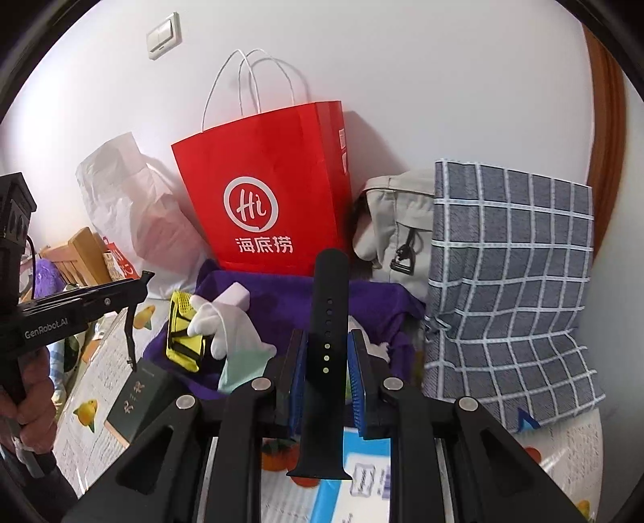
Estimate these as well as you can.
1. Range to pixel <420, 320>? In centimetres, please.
Somewhere near 30.9 cm.
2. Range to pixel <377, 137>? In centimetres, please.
Somewhere near 33.2 cm.
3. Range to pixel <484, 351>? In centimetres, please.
Somewhere near 25.1 cm.
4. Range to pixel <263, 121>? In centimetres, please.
Somewhere near 24.2 cm.
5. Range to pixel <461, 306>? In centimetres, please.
Somewhere near 25.1 cm.
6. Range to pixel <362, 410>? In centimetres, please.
Somewhere near 7.2 cm.
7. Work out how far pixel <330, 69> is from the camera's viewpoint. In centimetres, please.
Close to 27.3 cm.
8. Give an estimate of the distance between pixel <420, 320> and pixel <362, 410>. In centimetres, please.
They're about 26.3 cm apart.
